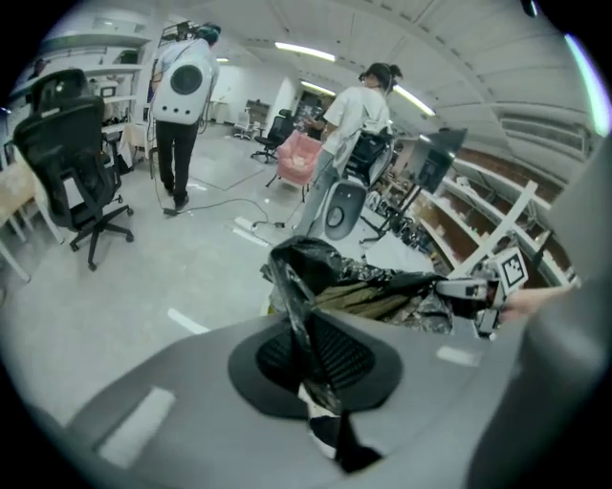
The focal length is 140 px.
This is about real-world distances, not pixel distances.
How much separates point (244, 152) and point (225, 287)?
3.416 meters

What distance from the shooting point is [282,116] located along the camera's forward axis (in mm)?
2705

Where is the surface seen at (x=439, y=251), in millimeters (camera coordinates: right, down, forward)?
(2533, 220, 2191)

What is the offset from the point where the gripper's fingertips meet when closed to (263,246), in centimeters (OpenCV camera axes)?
(-39.4, 0.6, 113.5)

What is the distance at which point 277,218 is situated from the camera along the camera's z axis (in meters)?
1.624

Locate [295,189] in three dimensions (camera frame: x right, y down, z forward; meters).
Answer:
(-0.207, -0.872, 2.390)

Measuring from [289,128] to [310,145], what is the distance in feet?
4.449

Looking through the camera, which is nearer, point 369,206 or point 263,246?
point 263,246

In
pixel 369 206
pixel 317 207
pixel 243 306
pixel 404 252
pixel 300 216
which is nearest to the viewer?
pixel 243 306

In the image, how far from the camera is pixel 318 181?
40.05 inches

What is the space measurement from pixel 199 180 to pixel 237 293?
5.512ft

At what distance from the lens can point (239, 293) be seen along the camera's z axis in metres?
0.877

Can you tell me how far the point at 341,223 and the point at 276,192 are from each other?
134.9cm

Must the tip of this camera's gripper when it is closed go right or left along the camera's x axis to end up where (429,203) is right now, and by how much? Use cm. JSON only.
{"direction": "right", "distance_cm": 229.4}

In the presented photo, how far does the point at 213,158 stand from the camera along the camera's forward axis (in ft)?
7.357

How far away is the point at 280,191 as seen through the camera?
2140mm

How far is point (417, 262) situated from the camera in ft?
4.655

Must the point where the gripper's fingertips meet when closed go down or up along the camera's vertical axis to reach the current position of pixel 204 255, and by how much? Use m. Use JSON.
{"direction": "down", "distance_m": 0.062}

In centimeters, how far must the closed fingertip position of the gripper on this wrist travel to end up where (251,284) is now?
97.5

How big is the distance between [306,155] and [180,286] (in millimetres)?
2365

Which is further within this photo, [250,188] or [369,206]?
[369,206]

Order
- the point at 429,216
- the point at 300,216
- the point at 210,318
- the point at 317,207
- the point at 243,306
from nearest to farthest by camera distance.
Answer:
the point at 210,318 → the point at 243,306 → the point at 317,207 → the point at 300,216 → the point at 429,216

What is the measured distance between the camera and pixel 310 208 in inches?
44.47

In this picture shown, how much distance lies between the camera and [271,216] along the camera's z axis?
5.263 ft

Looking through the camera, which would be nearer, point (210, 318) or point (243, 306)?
point (210, 318)

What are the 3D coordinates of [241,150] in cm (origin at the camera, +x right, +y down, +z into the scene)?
(-163.7, -224.9, 308.1)

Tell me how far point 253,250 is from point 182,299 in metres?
0.646
